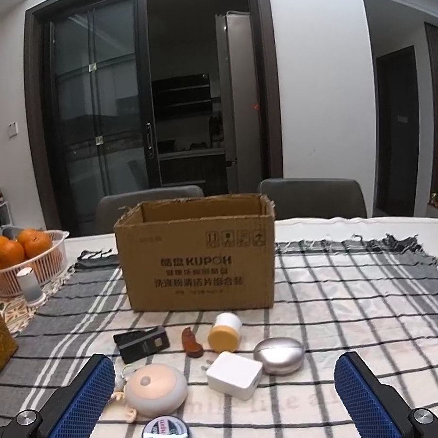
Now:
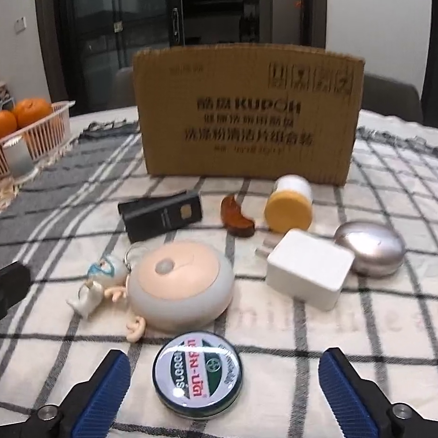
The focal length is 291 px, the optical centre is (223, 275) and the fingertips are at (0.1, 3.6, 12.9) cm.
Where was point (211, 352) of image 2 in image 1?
[173, 426]
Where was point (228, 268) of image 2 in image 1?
[183, 380]
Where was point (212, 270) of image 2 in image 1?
[172, 382]
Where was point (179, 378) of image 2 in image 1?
out of view
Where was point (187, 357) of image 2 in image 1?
[159, 429]
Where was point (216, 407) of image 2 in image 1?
out of view
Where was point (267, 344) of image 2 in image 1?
[207, 421]
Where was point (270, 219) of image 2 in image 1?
[211, 344]
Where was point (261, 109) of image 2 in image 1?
[204, 264]
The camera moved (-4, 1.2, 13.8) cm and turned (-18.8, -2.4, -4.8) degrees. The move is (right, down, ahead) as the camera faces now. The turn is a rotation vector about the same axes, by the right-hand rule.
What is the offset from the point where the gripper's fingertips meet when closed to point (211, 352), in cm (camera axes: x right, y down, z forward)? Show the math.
Same point in image 1: (173, 426)
Lens distortion: too large to triangulate
Depth ~ 15.1 cm
Right of the camera = (x - centre x) * depth / focal length = (211 - 223) * 15.1 / 291 = -0.6 cm
Down from the camera = (y - centre y) * depth / focal length = (352 - 275) * 15.1 / 291 = 4.0 cm
Offset = (right, down, depth) - fingertips = (-0.6, 4.0, 15.1) - (0.1, 3.6, 12.9) = (-0.7, 0.4, 2.2) cm
Between the fingers? no
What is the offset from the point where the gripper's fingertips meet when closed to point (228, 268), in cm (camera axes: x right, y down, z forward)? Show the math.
Same point in image 1: (183, 380)
Lens distortion: too large to triangulate
Depth ~ 18.5 cm
Right of the camera = (x - centre x) * depth / focal length = (228 - 223) * 18.5 / 291 = 0.3 cm
Down from the camera = (y - centre y) * depth / focal length = (268 - 275) * 18.5 / 291 = -0.4 cm
Offset = (right, down, depth) - fingertips = (0.3, -0.4, 18.5) - (0.1, 3.6, 12.9) = (0.2, -4.0, 5.6) cm
Between the fingers? no
